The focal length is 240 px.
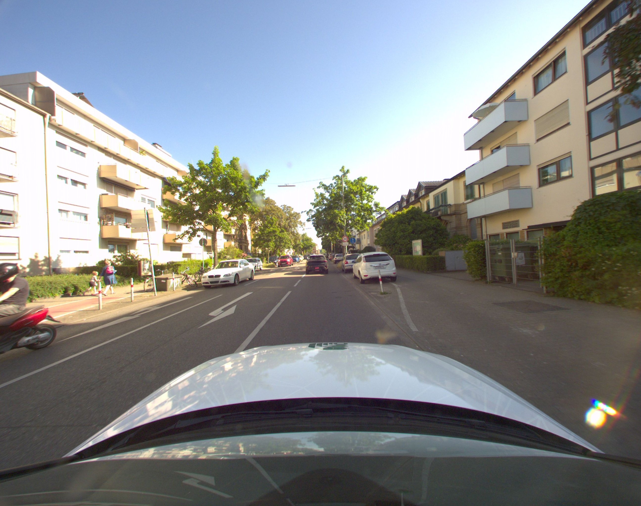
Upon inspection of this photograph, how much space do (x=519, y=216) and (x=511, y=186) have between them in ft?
7.59

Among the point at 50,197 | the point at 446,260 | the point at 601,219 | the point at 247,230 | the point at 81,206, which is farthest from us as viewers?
the point at 247,230

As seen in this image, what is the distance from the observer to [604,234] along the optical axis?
5486 mm

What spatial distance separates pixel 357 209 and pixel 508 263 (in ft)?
60.7

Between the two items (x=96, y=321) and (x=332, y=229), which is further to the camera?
(x=332, y=229)

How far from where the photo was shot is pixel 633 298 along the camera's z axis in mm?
4732

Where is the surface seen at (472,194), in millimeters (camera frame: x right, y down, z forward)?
(12906, -4901, 20946)

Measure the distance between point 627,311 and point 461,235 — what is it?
1542 cm

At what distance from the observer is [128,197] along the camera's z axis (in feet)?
74.6

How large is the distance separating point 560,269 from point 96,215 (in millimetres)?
30316

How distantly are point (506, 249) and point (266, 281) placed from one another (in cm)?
1168

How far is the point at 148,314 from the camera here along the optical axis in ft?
23.0

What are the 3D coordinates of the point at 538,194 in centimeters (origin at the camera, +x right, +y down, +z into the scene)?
(1300, -344, 1458)

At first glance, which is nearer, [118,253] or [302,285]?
[302,285]

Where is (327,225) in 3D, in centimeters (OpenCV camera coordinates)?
(30, -264, 2477)

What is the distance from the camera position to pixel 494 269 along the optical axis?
868 centimetres

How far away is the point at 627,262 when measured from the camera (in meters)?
4.64

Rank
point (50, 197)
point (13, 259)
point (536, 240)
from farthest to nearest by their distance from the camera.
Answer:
point (50, 197)
point (13, 259)
point (536, 240)

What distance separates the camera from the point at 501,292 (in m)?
7.18

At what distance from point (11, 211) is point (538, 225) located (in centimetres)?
3051

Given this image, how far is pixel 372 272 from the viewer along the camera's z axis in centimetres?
1108

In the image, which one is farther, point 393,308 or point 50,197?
point 50,197

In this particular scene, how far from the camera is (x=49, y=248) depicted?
56.9 ft
